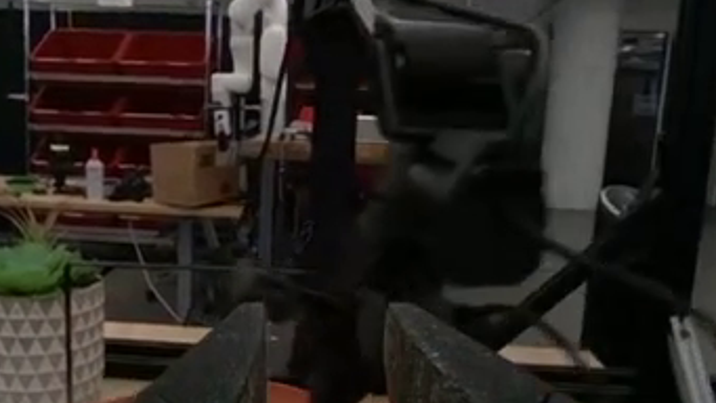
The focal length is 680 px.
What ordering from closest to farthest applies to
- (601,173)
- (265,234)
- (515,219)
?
(515,219) → (265,234) → (601,173)

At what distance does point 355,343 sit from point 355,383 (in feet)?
0.104

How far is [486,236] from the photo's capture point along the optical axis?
35.3 centimetres

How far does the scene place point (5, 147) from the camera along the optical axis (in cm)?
425.5

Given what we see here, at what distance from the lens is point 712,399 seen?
0.700 meters

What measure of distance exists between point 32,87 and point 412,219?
14.609 ft

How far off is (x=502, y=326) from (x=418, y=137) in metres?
0.419

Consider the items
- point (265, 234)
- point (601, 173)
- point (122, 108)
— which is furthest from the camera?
point (601, 173)

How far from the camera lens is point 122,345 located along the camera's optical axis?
79.1 centimetres

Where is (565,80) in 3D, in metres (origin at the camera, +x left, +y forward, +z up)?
(-1.462, 5.097, 0.860)

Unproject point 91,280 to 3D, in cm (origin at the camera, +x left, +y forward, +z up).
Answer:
(27.1, 66.0, -8.0)

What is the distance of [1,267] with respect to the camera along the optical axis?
605mm

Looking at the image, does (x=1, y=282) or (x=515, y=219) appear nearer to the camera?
(x=515, y=219)

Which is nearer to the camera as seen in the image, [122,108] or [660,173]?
[660,173]

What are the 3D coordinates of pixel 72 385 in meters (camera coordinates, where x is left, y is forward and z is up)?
(0.282, 0.637, -0.181)

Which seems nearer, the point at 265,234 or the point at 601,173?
the point at 265,234

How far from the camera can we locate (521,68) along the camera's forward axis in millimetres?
419

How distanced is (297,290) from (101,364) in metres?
0.386

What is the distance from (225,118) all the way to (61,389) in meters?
2.246

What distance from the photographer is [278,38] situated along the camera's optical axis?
266.4 centimetres

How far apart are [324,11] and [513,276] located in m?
0.328

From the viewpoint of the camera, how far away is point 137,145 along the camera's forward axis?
3.890 metres

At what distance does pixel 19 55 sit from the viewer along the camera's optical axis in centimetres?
433.7
